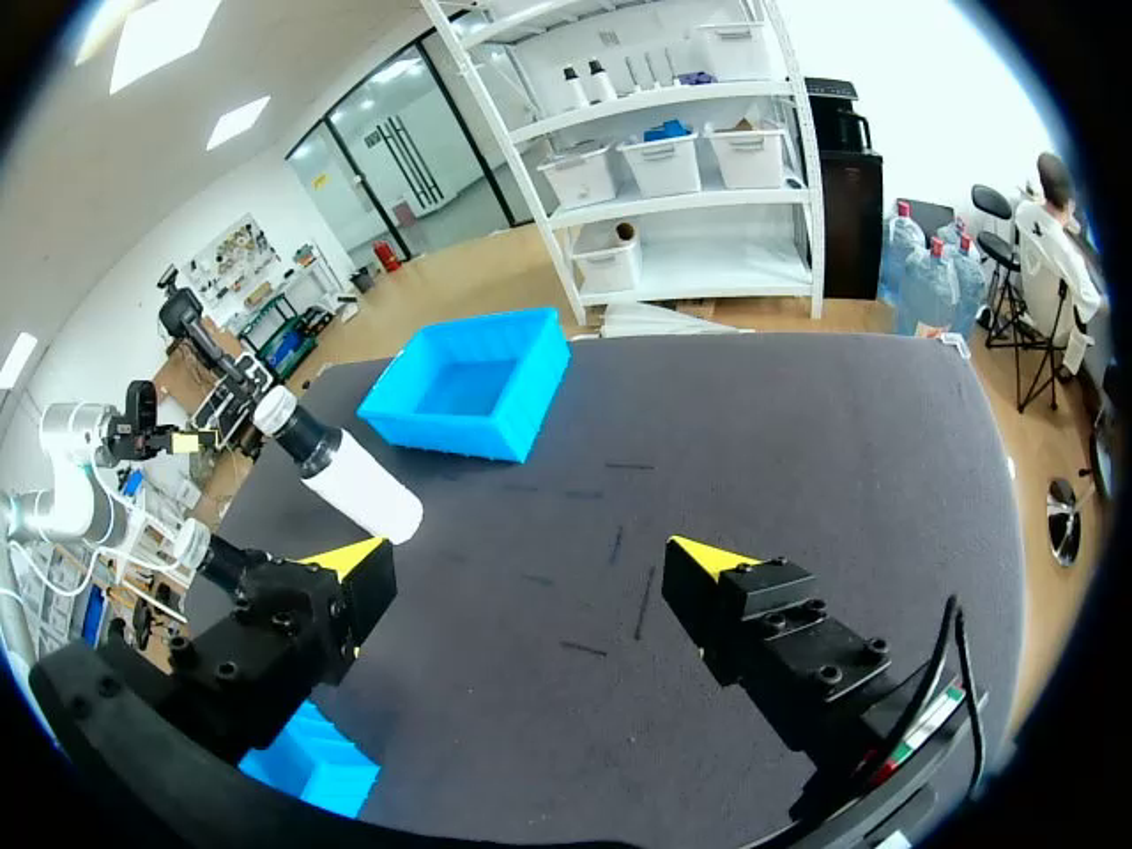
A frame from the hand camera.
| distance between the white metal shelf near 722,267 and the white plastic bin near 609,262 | 50.8 cm |
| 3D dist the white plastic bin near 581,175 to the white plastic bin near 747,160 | 63.8 cm |
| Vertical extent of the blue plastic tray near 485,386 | 7.3 cm |
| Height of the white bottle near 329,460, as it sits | 19.3 cm |
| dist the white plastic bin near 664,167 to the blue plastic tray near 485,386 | 111.3 cm |
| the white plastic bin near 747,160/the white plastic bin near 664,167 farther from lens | The white plastic bin near 664,167 |
